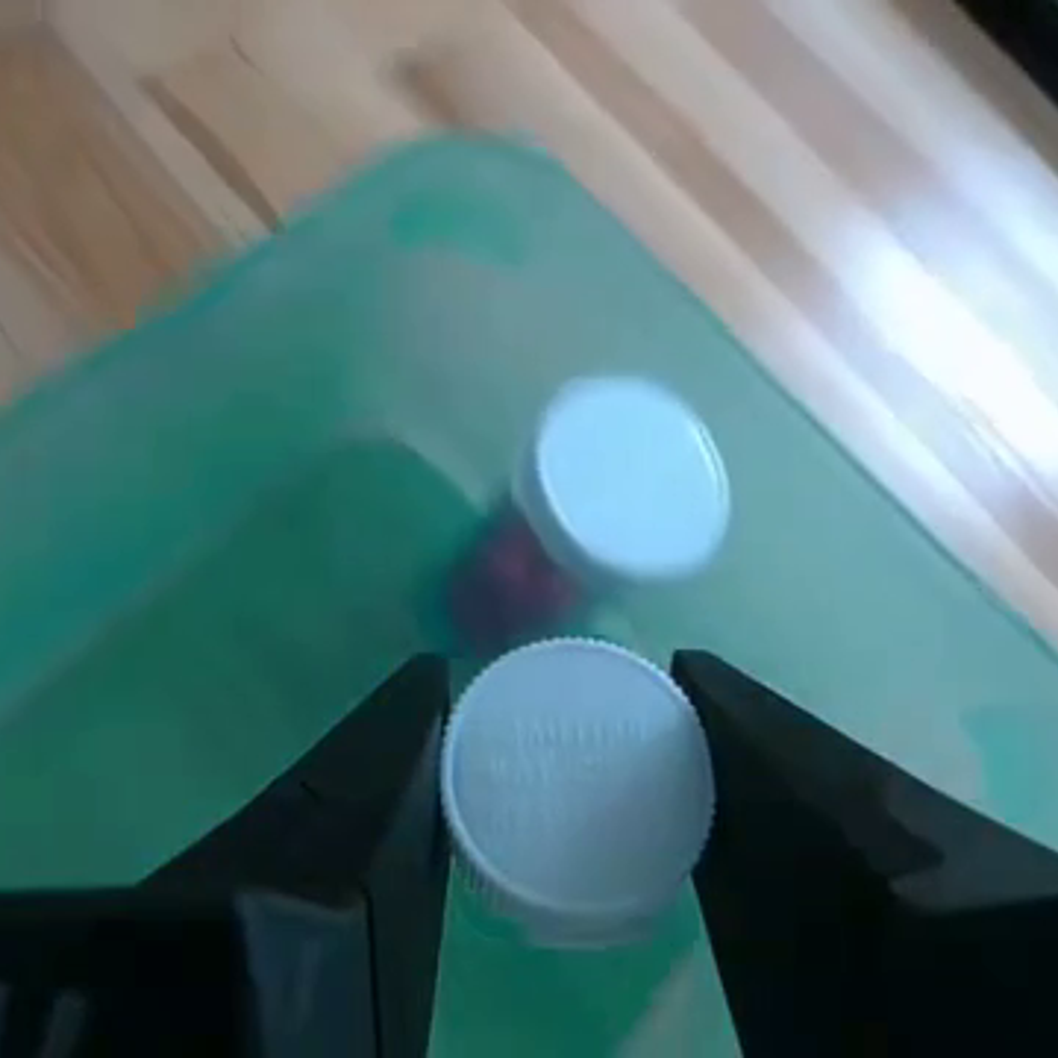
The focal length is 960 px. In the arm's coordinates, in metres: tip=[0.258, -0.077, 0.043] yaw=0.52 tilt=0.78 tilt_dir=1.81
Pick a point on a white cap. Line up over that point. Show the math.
White cap: pixel (580, 739)
Going straight down, the gripper lands at: (577, 694)
Offset right in the picture ≈ -0.006 m
Offset up in the picture ≈ -0.008 m
Picture right, in the arm's axes = (cos(yaw), sin(yaw)) = (cos(0.52), sin(0.52)) = (0.868, 0.497)
Picture up, in the arm's axes = (-sin(yaw), cos(yaw)) = (-0.497, 0.868)
Move = offset right × picture right + offset up × picture up = -0.006 × (0.868, 0.497) + (-0.008) × (-0.497, 0.868) = (-0.001, -0.010) m
New position = tip + move = (0.258, -0.077) + (-0.001, -0.010) = (0.257, -0.087) m
Distance to move = √((-0.001)² + (-0.010)²) = 0.010 m
Already lined up (within 0.02 m)? 0.010 < 0.02, so yes
